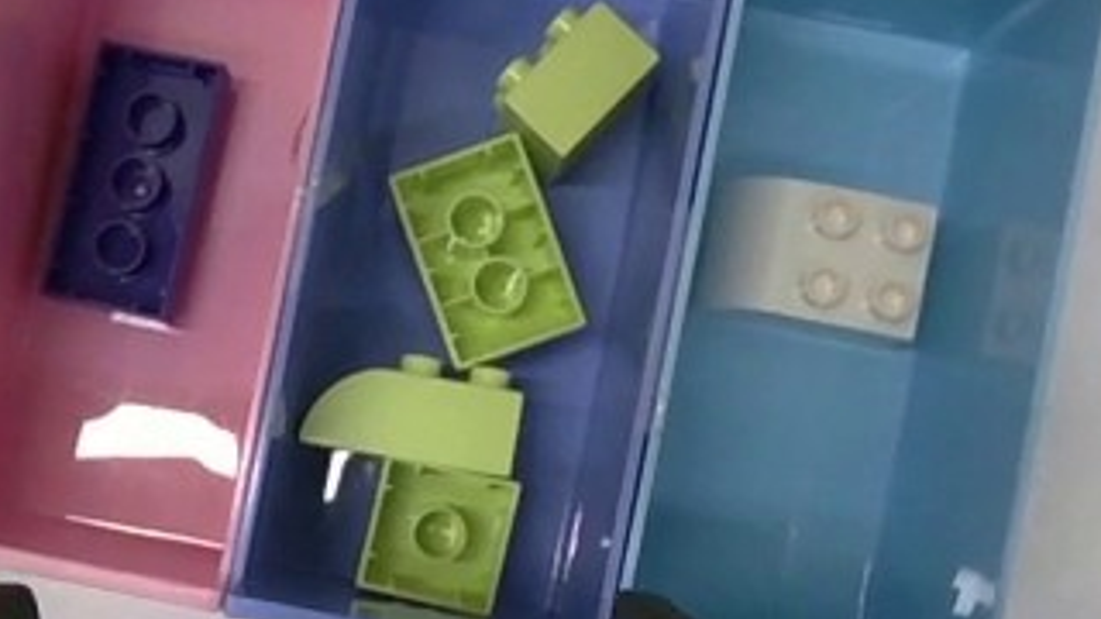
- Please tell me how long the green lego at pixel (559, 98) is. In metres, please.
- About 0.034 meters.
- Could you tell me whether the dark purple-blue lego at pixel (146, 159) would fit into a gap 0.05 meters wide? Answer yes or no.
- Yes.
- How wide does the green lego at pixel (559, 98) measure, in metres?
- About 0.022 meters.
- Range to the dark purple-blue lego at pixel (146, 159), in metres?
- About 0.321 meters.
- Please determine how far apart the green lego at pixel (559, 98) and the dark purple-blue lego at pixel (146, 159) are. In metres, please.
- About 0.098 meters.
